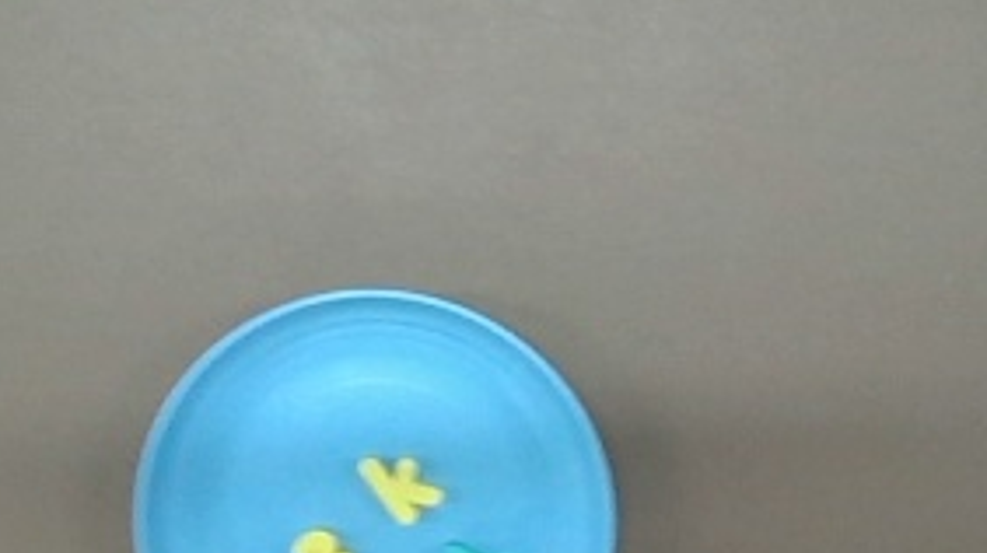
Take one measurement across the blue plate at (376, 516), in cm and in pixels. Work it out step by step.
Real size: about 19.8 cm
Edge pixels: (134, 521), (614, 521)
Size in pixels = 614 - 134 = 480 px
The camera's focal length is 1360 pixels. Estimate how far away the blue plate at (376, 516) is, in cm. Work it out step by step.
Depth = focal length * real size / size in pixels = 1360 * 19.8 / 480 = 56.1 cm
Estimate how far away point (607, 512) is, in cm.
55.7
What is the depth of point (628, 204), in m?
0.567
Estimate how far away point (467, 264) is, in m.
0.571
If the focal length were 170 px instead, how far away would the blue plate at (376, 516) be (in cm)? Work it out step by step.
Depth = focal length * real size / size in pixels = 170 * 19.8 / 480 = 7.0 cm
